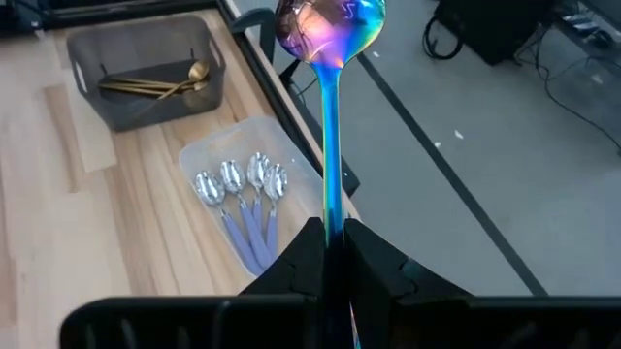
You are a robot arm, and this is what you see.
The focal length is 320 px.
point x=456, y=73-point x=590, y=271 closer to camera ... point x=590, y=271
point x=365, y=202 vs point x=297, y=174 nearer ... point x=297, y=174
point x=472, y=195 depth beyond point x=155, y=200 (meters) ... 1.2
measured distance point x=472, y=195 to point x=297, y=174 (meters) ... 1.4
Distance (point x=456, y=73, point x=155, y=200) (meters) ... 2.2
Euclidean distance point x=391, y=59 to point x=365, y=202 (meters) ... 1.1
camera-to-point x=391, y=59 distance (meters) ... 2.0
